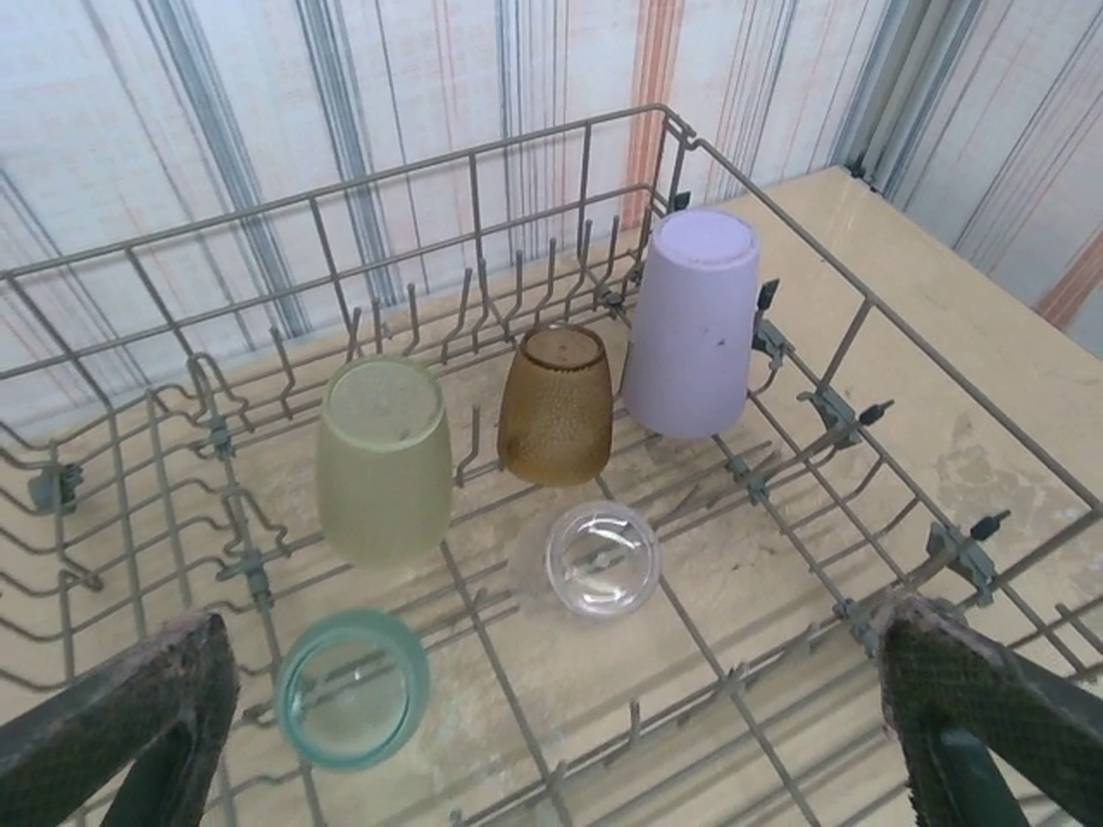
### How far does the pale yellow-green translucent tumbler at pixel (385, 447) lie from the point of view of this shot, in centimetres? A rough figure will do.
About 32 centimetres from the camera.

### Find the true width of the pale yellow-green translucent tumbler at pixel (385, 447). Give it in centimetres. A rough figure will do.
Looks like 7 centimetres.

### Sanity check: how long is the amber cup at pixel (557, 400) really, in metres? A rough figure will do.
Estimated 0.10 metres.

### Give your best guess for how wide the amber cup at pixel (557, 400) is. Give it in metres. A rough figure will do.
0.07 metres wide.

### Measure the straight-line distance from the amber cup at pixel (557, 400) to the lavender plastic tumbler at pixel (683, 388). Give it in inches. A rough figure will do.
They're about 3 inches apart.

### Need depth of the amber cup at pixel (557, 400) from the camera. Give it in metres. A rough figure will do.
Its depth is about 0.38 metres.

